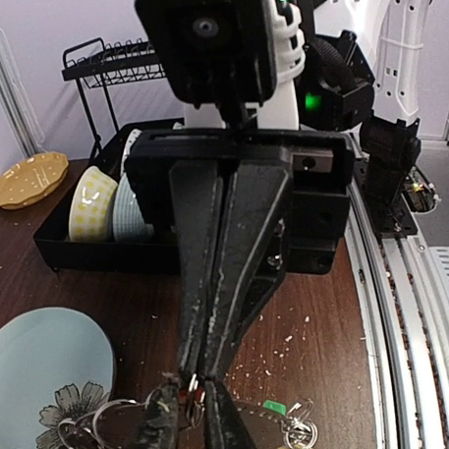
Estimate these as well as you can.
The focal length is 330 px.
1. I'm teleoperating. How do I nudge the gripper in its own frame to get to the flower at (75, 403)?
12.3 cm left, 21.2 cm down, 13.1 cm forward
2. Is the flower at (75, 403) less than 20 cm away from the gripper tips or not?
No
